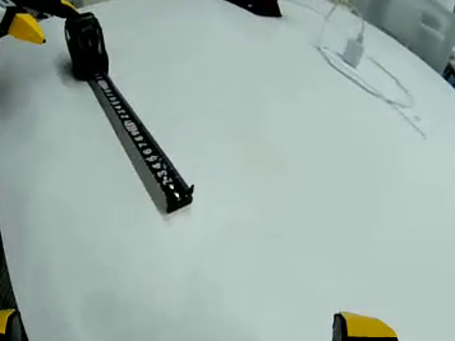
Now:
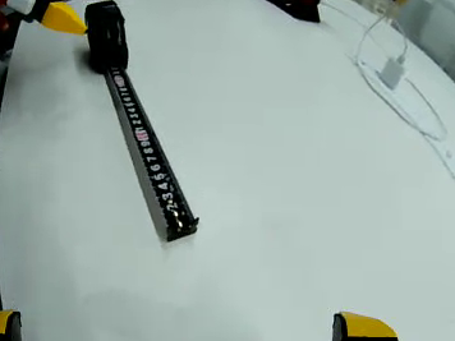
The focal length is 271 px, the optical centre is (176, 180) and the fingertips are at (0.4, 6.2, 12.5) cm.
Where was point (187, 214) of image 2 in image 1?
[182, 186]
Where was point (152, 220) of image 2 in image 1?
[150, 196]
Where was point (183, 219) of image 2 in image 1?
[179, 190]
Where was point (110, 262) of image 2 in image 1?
[115, 238]
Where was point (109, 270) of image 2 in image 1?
[114, 245]
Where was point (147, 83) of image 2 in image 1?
[129, 84]
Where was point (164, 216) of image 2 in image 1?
[161, 190]
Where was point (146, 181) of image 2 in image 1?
[140, 164]
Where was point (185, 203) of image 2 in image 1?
[179, 177]
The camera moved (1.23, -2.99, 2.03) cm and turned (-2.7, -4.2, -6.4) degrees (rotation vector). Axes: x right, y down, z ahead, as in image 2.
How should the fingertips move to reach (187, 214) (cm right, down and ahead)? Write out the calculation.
Match in image 1: (182, 186)
Lens distortion: small
Corrected for the turn = (182, 186) rotated by (2.7, 4.2, 6.4) degrees = (202, 175)
Shift in y = 175 - 214 = -39 px
Pixels from centre = 175 - 180 = -5 px
Depth = (focal length * move down - pixels from centre * move ahead) / shift = (271 * (-2.99) - (-5) * 2.03) / (-39) = (-810.29 - (-10.15)) / (-39) = -800.14 / (-39) = 20.5 cm
Right of the camera = (x - centre x) * depth / focal length = (187 - 176) * 20.5 / 271 = 0.8 cm
Down from the camera = (y - centre y) * depth / focal length = (214 - 180) * 20.5 / 271 = 2.6 cm
From the fingertips = (right, down, depth) - fingertips = (0.8, 2.6, 20.5) - (0.4, 6.2, 12.5) = (0.4, -3.6, 8.0) cm
Would the fingertips close on that exact spot? no
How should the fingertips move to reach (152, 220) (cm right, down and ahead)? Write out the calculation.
Match in image 1: (150, 196)
Lens distortion: small
Corrected for the turn = (150, 196) rotated by (2.7, 4.2, 6.4) degrees = (169, 181)
Shift in y = 181 - 220 = -39 px
Pixels from centre = 181 - 180 = 1 px
Depth = (focal length * move down - pixels from centre * move ahead) / shift = (271 * (-2.99) - 1 * 2.03) / (-39) = (-810.29 - 2.03) / (-39) = -812.32 / (-39) = 20.8 cm
Right of the camera = (x - centre x) * depth / focal length = (152 - 176) * 20.8 / 271 = -1.8 cm
Down from the camera = (y - centre y) * depth / focal length = (220 - 180) * 20.8 / 271 = 3.1 cm
From the fingertips = (right, down, depth) - fingertips = (-1.8, 3.1, 20.8) - (0.4, 6.2, 12.5) = (-2.2, -3.1, 8.3) cm
Would the fingertips close on that exact spot? no
